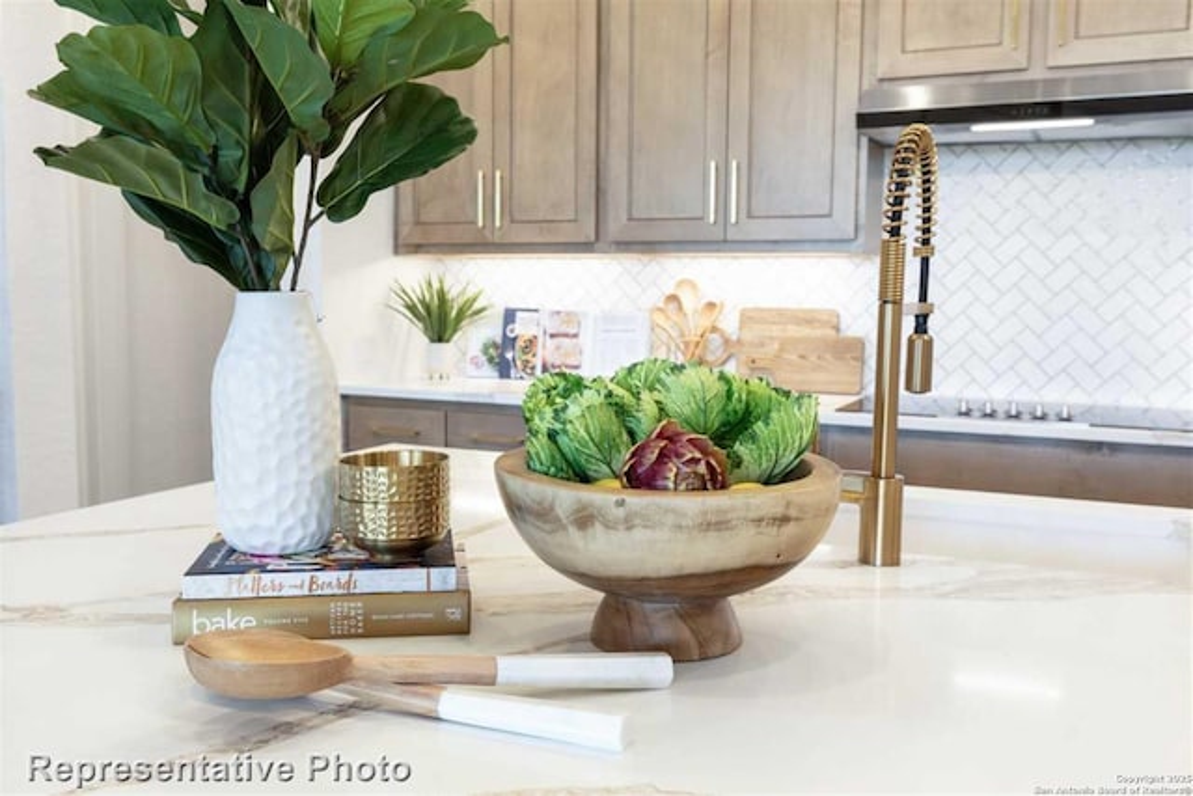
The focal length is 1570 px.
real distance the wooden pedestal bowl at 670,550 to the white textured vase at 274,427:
0.39 m
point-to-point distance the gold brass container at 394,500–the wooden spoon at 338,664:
0.20 m
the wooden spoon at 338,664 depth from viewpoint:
1.12 m
